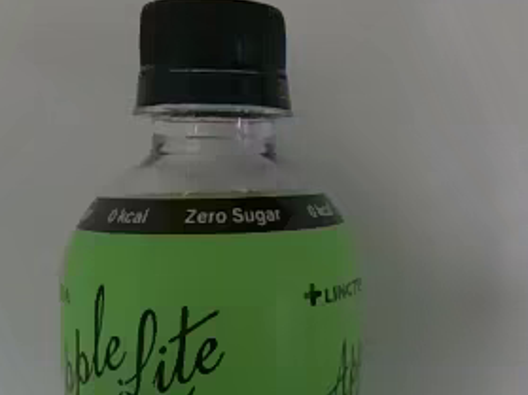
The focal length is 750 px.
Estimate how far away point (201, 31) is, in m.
0.143
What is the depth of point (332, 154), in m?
0.190
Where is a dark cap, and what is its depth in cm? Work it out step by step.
Location: (178, 50)
Endpoints: (141, 52), (285, 54)
Span in the image = √((285 − 141)² + (54 − 52)²) = 144 px
Physical span ≈ 2.9 cm
Distance from the camera = focal length × physical span ÷ span in the image = 750 × 2.9 ÷ 144 = 15.1 cm
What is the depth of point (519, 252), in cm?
19.4
